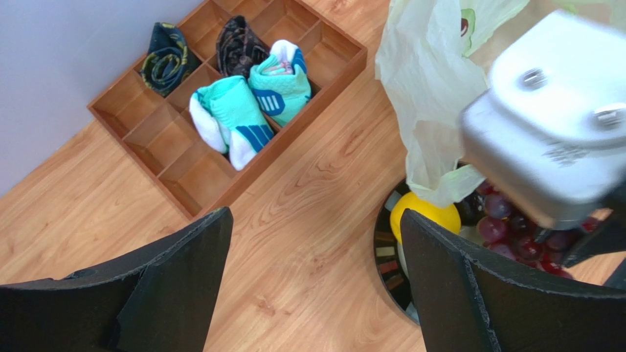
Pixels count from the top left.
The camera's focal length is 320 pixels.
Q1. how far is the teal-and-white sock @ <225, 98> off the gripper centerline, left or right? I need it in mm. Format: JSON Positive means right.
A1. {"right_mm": -119}

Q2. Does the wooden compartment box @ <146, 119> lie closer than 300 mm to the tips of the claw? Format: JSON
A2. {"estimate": false}

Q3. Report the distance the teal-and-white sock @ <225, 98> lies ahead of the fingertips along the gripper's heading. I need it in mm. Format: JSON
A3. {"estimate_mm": 255}

